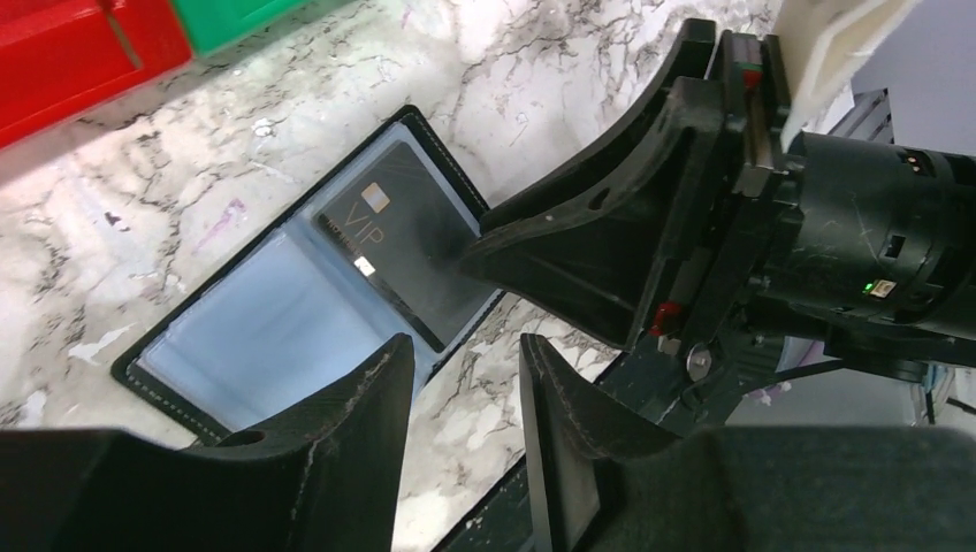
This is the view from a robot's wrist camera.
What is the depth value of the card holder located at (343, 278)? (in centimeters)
Close to 20.8 centimeters.
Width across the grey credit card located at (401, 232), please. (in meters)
It's about 0.057 meters across.
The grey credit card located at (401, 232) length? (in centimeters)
Somewhere around 8.5 centimeters.
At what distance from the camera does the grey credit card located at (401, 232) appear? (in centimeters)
Roughly 22.1 centimeters.
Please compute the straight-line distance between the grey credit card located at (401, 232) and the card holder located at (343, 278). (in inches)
approx 1.3 inches
